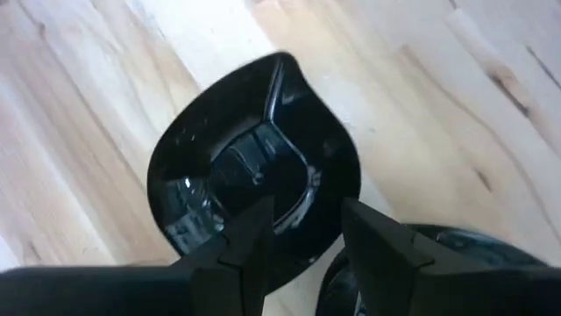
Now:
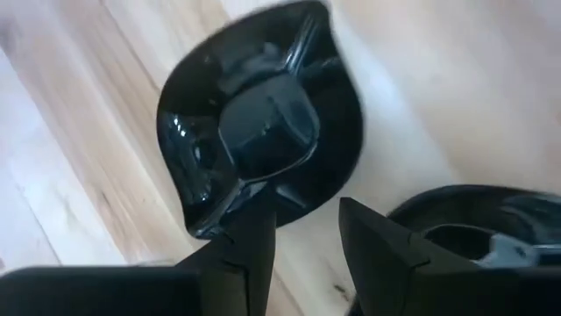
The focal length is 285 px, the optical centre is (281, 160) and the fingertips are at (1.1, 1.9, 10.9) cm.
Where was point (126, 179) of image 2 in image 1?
[62, 226]
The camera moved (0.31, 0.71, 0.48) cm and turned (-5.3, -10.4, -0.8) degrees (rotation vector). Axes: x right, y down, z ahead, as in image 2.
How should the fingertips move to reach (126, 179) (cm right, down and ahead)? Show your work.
Match in image 1: (62, 226)
Lens distortion: small
Corrected for the turn = (62, 226) rotated by (5.3, 10.4, 0.8) degrees = (137, 191)
Parallax in y = 191 - 179 = 12 px
Pixels from centre = 191 - 160 = 31 px
Depth = (focal length * move down - pixels from centre * move ahead) / parallax = (285 * 0.71 - 31 * 0.48) / 12 = (202.35 - 14.88) / 12 = 187.47 / 12 = 15.6 cm
Right of the camera = (x - centre x) * depth / focal length = (126 - 281) * 15.6 / 285 = -8.5 cm
Down from the camera = (y - centre y) * depth / focal length = (179 - 160) * 15.6 / 285 = 1.0 cm
Offset = (right, down, depth) - fingertips = (-8.5, 1.0, 15.6) - (1.1, 1.9, 10.9) = (-9.6, -0.9, 4.7) cm
Between the fingers? no
